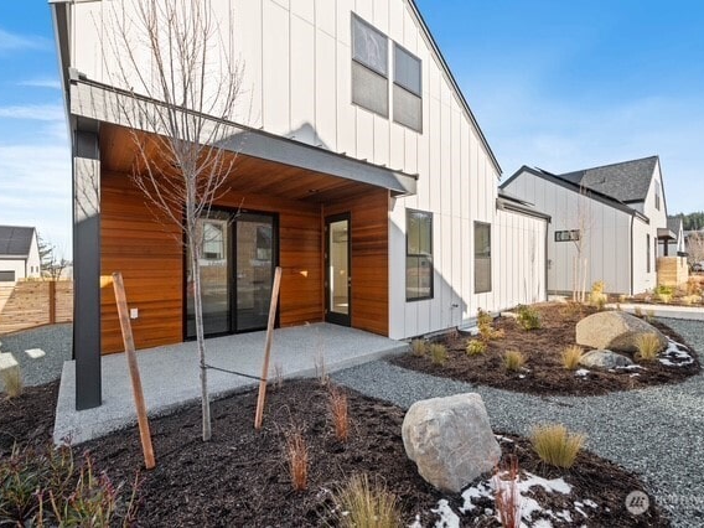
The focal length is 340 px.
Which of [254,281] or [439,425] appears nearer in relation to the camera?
[439,425]

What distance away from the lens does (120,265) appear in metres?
5.29

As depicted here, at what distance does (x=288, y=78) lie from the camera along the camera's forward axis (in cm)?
512

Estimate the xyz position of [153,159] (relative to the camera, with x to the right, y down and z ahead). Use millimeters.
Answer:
(-2617, -1384, 4576)

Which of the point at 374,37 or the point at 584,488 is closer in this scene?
the point at 584,488

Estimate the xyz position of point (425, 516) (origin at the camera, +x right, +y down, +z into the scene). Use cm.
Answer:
(40, 137, 185)

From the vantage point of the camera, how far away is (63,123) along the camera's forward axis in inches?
238

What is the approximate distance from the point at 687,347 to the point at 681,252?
93.7 ft

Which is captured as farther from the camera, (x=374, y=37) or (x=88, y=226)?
(x=374, y=37)

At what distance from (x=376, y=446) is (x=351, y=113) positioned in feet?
17.3

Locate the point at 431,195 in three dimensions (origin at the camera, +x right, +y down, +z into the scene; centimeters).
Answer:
(170, -146, 717)

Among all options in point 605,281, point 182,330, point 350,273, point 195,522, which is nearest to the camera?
point 195,522

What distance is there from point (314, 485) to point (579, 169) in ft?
80.1

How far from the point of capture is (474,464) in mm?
2158

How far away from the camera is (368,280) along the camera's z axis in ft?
21.6

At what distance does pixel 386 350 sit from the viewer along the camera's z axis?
5.58 m

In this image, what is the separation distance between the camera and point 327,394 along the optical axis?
3643mm

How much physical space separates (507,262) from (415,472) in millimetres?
8515

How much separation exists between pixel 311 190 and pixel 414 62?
364cm

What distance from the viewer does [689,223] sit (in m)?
41.5

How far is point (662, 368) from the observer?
4721 mm

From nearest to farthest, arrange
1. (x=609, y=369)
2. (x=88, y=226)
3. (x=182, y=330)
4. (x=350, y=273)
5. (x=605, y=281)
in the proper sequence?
(x=88, y=226)
(x=609, y=369)
(x=182, y=330)
(x=350, y=273)
(x=605, y=281)

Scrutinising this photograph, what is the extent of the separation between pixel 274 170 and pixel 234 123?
3.56ft
